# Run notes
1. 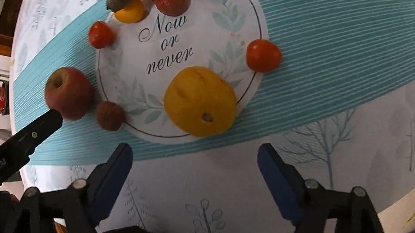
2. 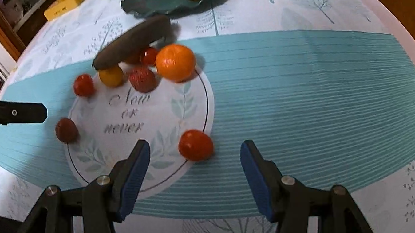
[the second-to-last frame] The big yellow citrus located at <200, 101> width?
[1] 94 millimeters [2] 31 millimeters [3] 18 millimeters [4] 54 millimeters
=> 4
